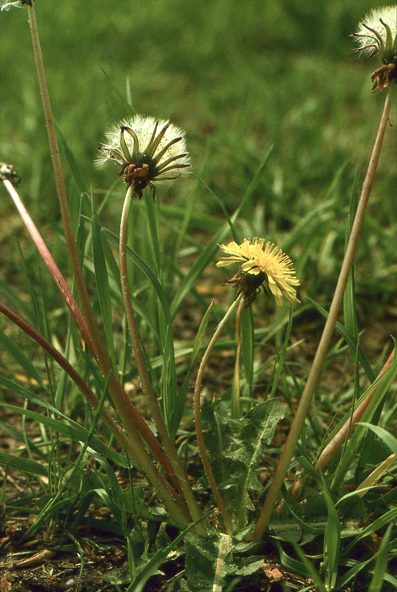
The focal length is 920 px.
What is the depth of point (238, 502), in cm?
39.3
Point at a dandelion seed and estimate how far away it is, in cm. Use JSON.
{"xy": [145, 151], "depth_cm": 36.0}
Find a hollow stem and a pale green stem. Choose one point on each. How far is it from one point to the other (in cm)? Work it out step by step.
Hollow stem: at (145, 377), depth ≈ 37.5 cm
Pale green stem: at (327, 333), depth ≈ 36.8 cm
Gap in the image plane ≈ 7.5 cm
Depth gap = 37.5 - 36.8 = 0.7 cm
Distance = √(gap in the image plane² + depth gap²) = √(7.5² + 0.7²) = 7.5 cm
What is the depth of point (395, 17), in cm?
37.6
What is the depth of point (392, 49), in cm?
35.6
